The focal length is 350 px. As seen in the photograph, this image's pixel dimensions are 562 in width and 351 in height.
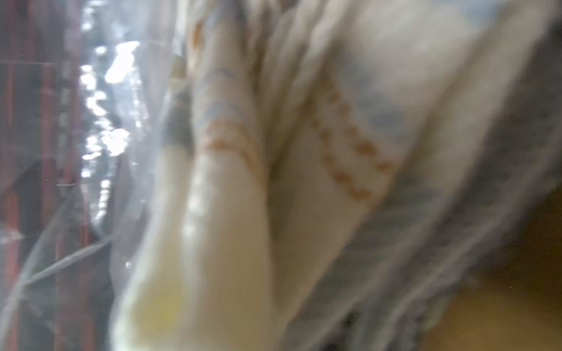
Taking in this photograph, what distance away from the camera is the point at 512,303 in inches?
4.44

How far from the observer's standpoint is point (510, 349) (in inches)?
4.48

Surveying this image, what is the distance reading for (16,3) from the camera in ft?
1.91

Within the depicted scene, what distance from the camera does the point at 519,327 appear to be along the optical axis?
4.39 inches

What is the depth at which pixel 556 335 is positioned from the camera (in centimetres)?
10.4
